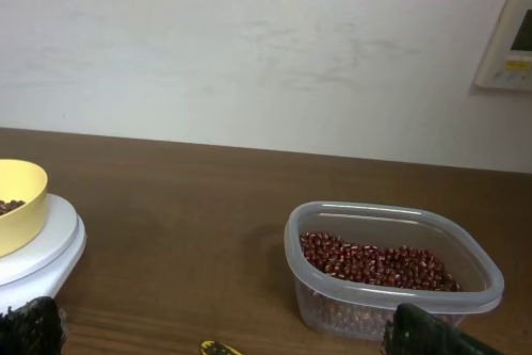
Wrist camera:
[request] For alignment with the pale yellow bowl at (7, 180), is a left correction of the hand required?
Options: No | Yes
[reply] Yes
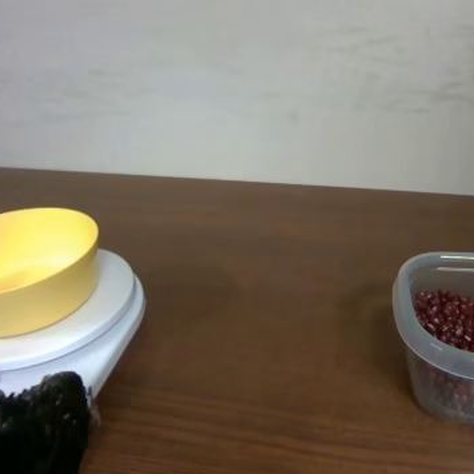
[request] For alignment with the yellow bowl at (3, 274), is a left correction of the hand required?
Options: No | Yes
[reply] Yes
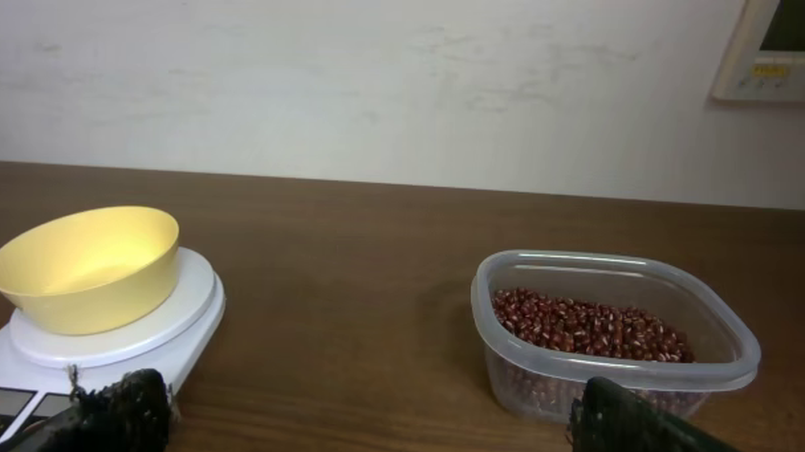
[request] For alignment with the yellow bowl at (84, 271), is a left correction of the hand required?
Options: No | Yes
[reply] Yes
